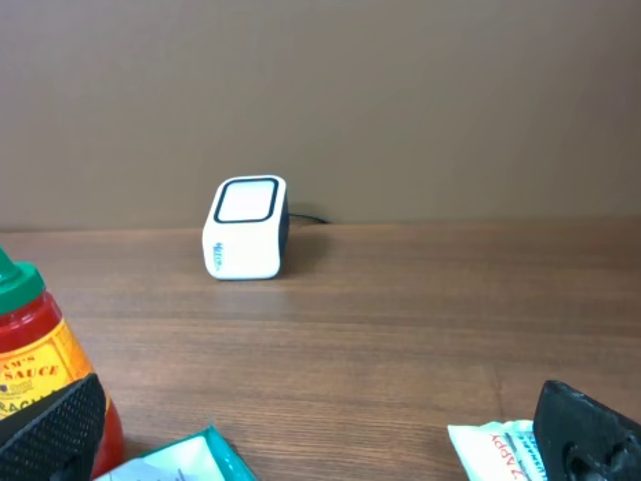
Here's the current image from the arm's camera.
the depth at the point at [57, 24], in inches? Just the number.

22.6

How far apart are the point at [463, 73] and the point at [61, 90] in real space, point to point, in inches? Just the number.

21.2

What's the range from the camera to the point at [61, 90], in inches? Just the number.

24.3

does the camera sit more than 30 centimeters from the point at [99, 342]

Yes

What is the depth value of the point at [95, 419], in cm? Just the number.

9.2

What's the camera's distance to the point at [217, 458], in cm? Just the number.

29.3

